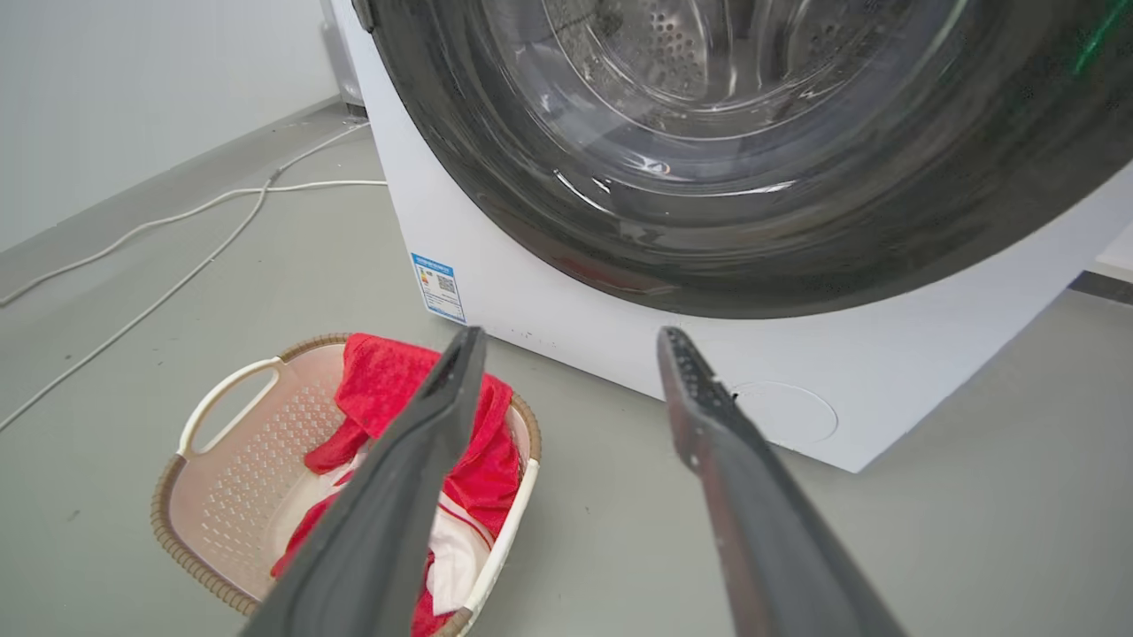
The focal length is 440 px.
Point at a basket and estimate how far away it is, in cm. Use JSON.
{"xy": [234, 494], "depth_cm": 43.4}
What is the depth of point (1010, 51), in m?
0.20
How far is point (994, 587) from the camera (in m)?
0.45
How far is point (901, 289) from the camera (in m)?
0.28
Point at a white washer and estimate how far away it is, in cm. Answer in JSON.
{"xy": [839, 370], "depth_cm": 42.4}
